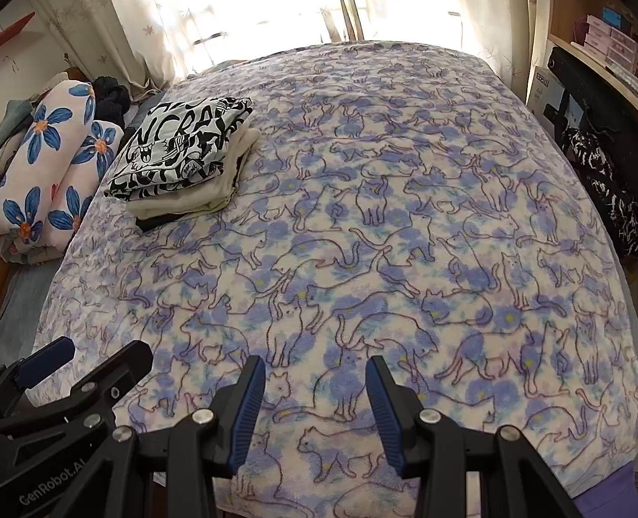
| point (159, 95) behind point (509, 332) (depth) | 0.80 m. |
| depth reading for point (232, 233) | 0.51 m. |
| lens-to-point (392, 233) distance | 0.45 m. |
| point (413, 212) distance from lens | 0.46 m. |
| point (389, 505) distance from viewpoint | 0.22 m. |
| point (294, 99) depth | 0.72 m. |
